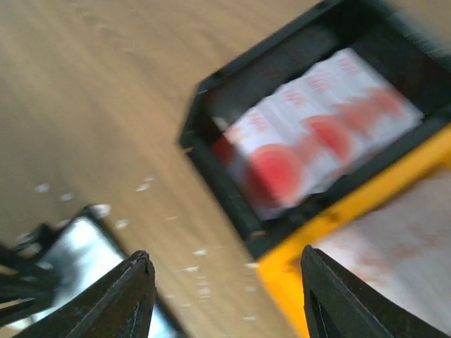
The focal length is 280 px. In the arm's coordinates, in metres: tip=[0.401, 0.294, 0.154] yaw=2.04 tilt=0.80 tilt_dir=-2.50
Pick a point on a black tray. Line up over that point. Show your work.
Black tray: pixel (385, 38)
Going straight down, the gripper lands at: (253, 264)
Gap right in the picture ≈ 0.107 m
Gap up in the picture ≈ 0.158 m
Picture right, in the arm's axes = (cos(yaw), sin(yaw)) = (cos(2.04), sin(2.04)) = (-0.452, 0.892)
Picture up, in the arm's axes = (-sin(yaw), cos(yaw)) = (-0.892, -0.452)
Move = gap right · picture right + gap up · picture up = 0.107 · (-0.452, 0.892) + 0.158 · (-0.892, -0.452) = (-0.189, 0.024) m
New position = tip + move = (0.401, 0.294) + (-0.189, 0.024) = (0.212, 0.318) m
Length of the move = √((-0.189)² + 0.024²) = 0.191 m
Lined up already (within 0.02 m)? 0.191 ≥ 0.02, so no
